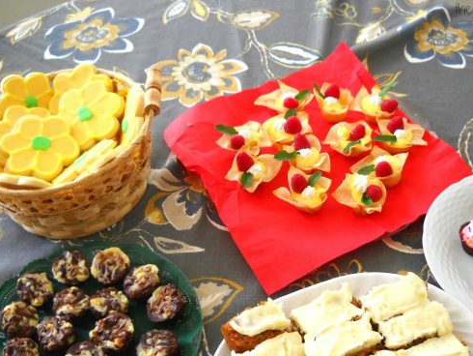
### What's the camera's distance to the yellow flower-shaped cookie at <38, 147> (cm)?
82.9

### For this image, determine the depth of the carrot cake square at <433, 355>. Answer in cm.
73.5

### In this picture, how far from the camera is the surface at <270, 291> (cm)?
81.8

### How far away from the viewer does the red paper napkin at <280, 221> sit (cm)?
87.7

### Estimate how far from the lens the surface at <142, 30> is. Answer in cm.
105.3

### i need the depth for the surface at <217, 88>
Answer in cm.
100.0

